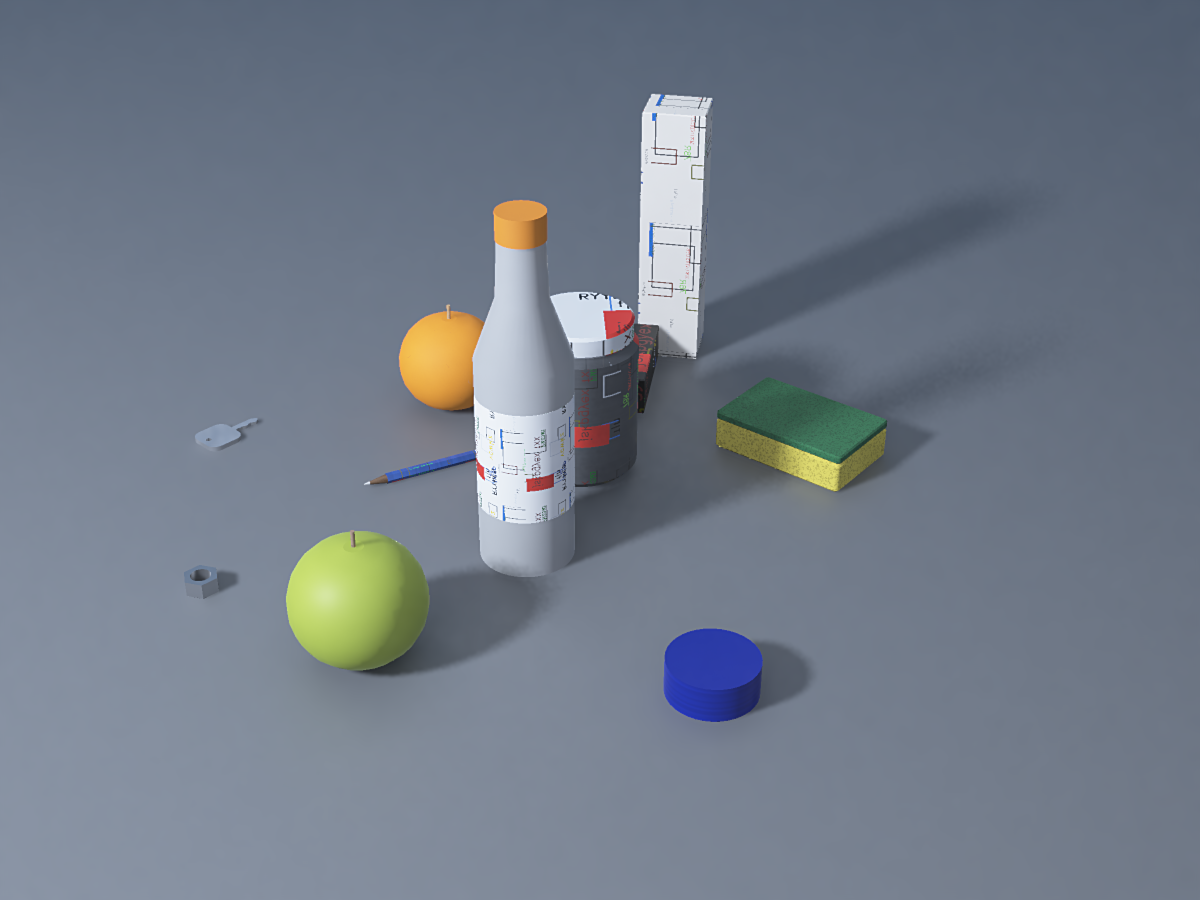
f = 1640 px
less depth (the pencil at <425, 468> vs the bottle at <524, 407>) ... bottle
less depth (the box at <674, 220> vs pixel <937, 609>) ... pixel <937, 609>
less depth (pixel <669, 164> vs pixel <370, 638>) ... pixel <370, 638>
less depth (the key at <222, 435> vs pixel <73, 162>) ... key at <222, 435>
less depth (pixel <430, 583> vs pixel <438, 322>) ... pixel <430, 583>
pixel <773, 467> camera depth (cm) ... 113
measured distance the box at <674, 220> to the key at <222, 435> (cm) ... 36
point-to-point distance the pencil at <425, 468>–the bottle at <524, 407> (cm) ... 18
